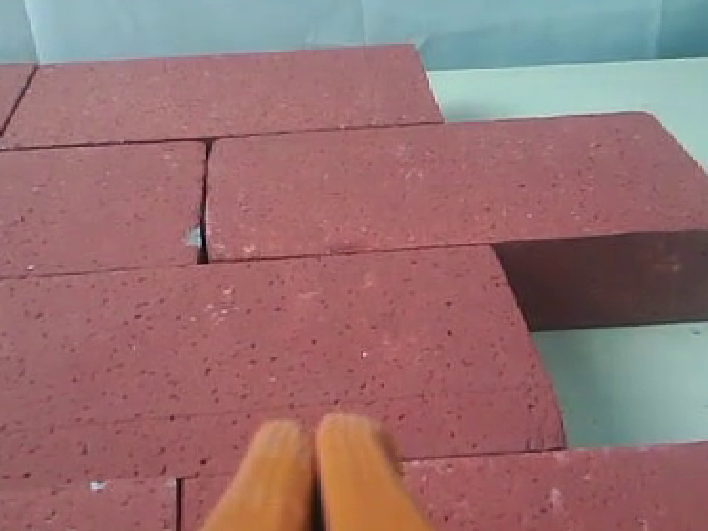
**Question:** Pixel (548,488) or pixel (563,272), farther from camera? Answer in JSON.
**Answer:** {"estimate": "pixel (563,272)"}

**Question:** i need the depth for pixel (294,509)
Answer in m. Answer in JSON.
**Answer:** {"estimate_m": 0.093}

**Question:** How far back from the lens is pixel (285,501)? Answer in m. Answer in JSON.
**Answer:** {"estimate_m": 0.094}

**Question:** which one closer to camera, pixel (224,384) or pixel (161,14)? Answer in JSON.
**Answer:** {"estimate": "pixel (224,384)"}

